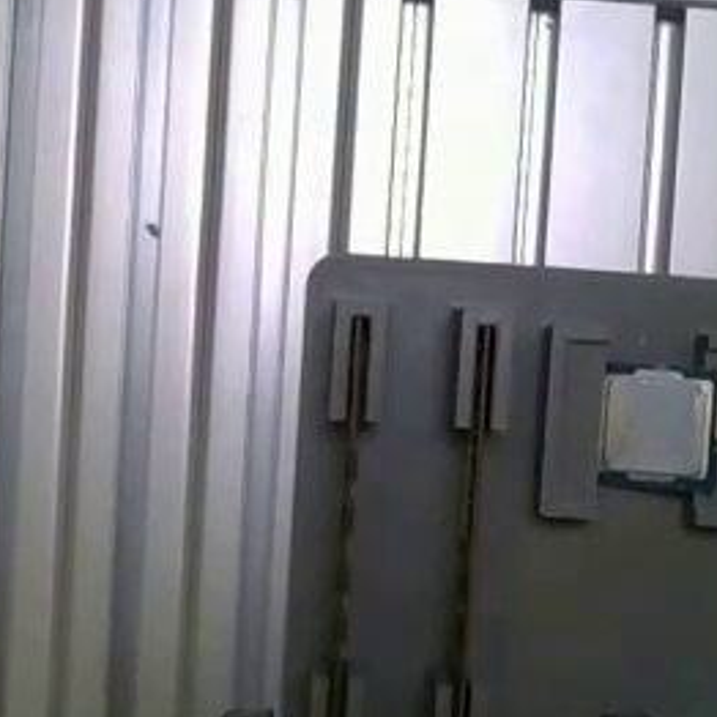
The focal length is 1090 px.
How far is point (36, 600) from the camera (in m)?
0.334
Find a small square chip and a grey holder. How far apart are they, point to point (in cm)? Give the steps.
Small square chip: pixel (666, 425), depth ≈ 32.2 cm
Grey holder: pixel (537, 644), depth ≈ 33.1 cm
Offset in the image plane ≈ 7.6 cm
Depth offset = 33.1 - 32.2 = 0.9 cm
Straight-line distance = sqrt(offset in the image plane^2 + depth offset^2) = sqrt(7.6^2 + 0.9^2) = 7.7 cm
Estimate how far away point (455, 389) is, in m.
0.318
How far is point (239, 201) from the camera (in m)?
0.331
